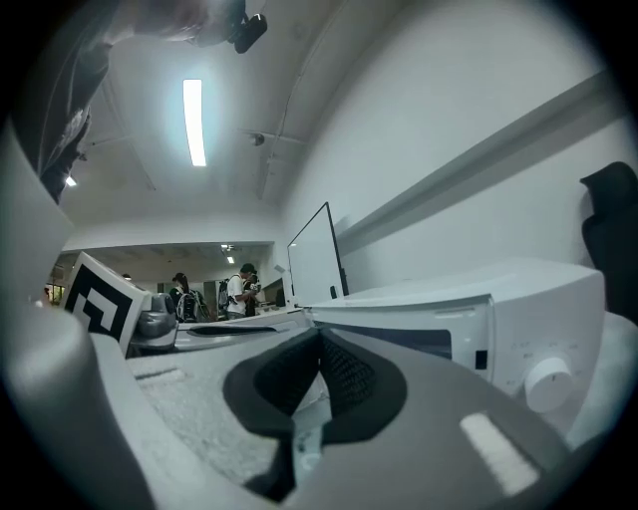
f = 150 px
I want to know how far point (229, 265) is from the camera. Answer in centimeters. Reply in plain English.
Point (229, 265) is at a depth of 486.0 cm.

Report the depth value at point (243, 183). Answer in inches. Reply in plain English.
From the lens, point (243, 183) is about 106.5 in away.

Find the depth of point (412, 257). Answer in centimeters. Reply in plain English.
In camera coordinates, point (412, 257) has a depth of 91.4 cm.

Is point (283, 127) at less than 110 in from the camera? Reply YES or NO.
YES

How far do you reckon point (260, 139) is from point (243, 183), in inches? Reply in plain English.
The distance from point (260, 139) to point (243, 183) is 54.0 in.

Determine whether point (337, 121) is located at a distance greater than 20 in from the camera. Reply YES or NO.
YES

